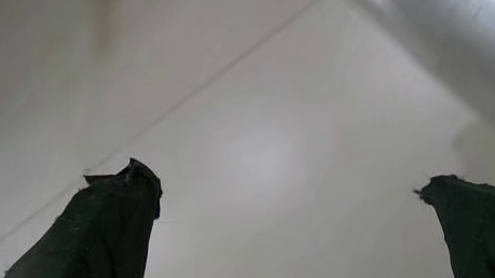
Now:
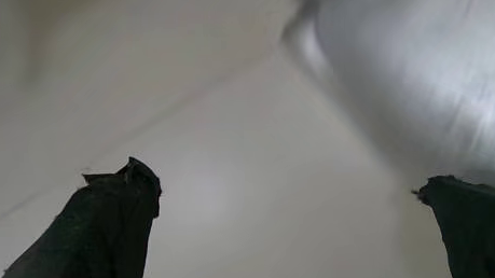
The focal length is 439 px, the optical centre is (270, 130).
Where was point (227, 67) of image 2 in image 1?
[299, 0]
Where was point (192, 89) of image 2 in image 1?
[267, 27]
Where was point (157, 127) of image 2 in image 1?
[237, 66]
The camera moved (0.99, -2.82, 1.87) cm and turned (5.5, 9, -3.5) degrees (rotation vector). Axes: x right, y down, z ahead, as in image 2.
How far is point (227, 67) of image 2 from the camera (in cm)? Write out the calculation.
In image 1: (299, 0)
Lens distortion: small
Corrected for the turn = (299, 0) rotated by (-5.5, -9, 3.5) degrees = (236, 45)
Shift in y = 45 - 67 = -22 px
Pixels from centre = 45 - 130 = -85 px
Depth = (focal length * move down - pixels from centre * move ahead) / shift = (439 * (-2.82) - (-85) * 1.87) / (-22) = (-1237.98 - (-158.95)) / (-22) = -1079.03 / (-22) = 49.0 cm
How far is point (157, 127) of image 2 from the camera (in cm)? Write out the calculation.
In image 1: (237, 66)
Lens distortion: small
Corrected for the turn = (237, 66) rotated by (-5.5, -9, 3.5) degrees = (170, 104)
Shift in y = 104 - 127 = -23 px
Pixels from centre = 104 - 130 = -26 px
Depth = (focal length * move down - pixels from centre * move ahead) / shift = (439 * (-2.82) - (-26) * 1.87) / (-23) = (-1237.98 - (-48.62)) / (-23) = -1189.36 / (-23) = 51.7 cm
